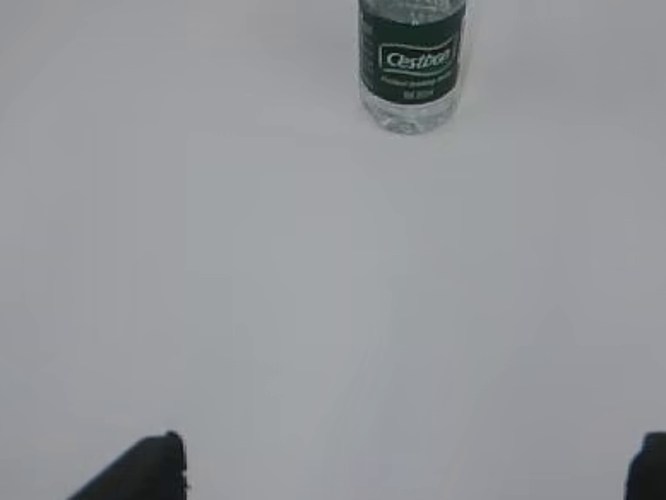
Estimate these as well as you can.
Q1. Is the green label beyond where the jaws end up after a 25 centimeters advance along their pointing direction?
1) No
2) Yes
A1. 2

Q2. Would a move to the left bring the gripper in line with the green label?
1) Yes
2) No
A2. 2

